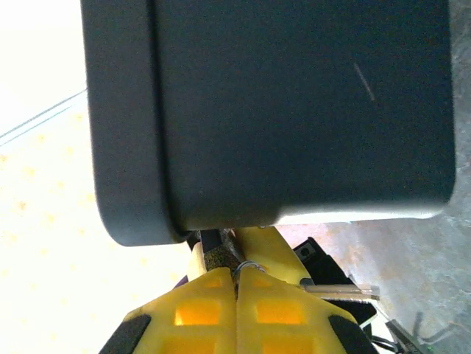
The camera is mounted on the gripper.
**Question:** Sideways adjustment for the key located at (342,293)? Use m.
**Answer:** The horizontal offset in the image from the tool tip to the key located at (342,293) is 0.056 meters to the right.

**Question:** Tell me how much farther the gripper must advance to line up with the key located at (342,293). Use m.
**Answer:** Depth-wise, along the approach, the key located at (342,293) lies in front of the fingers by 0.043 meters.

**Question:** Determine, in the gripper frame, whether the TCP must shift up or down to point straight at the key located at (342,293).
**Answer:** To aim directly at the key located at (342,293), the end effector must shift, in its own frame, down.

